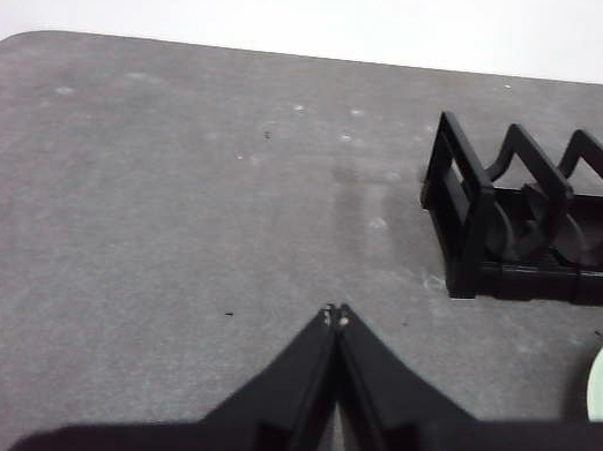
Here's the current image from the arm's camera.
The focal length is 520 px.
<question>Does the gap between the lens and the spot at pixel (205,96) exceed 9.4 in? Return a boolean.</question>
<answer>True</answer>
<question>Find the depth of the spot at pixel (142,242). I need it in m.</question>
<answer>About 0.352 m.</answer>
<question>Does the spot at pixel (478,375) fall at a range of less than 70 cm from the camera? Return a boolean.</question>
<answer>True</answer>
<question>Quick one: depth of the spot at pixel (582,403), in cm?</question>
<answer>About 26.6 cm.</answer>
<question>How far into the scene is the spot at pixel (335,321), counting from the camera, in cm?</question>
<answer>About 11.8 cm.</answer>
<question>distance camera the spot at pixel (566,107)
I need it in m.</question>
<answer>About 0.643 m.</answer>
